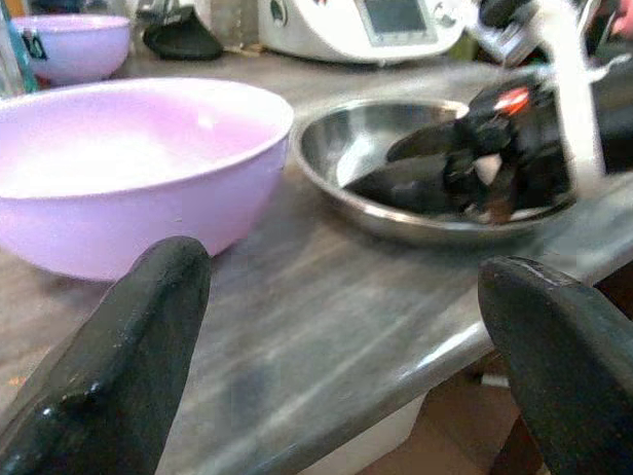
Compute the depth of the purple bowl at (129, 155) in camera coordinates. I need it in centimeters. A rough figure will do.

24 cm

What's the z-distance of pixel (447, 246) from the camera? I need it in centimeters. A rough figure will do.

20 cm

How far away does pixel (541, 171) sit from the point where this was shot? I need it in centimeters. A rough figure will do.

18 cm

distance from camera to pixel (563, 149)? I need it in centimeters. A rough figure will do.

17 cm

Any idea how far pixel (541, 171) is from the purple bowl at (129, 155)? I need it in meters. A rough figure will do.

0.21 m

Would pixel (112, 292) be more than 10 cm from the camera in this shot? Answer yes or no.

no

